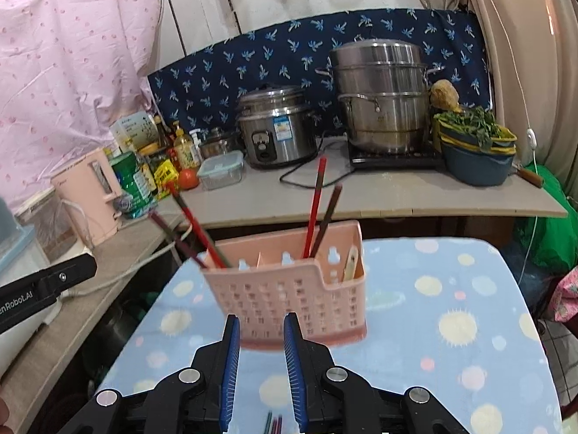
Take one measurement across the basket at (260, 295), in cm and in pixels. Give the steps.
Real size: about 17.6 cm
Opposite edges: (217, 301), (364, 279)
Size in the image = sqrt((364 - 217)^2 + (301 - 279)^2) = 149 px
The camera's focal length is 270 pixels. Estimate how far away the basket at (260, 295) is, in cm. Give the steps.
Distance from the camera = focal length * real size / size in the image = 270 * 17.6 / 149 = 31.9 cm
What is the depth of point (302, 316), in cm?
31.8
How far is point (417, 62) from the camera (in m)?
0.479
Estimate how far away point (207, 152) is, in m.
1.028
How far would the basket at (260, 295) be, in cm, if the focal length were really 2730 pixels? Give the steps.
Distance from the camera = focal length * real size / size in the image = 2730 * 17.6 / 149 = 322.5 cm
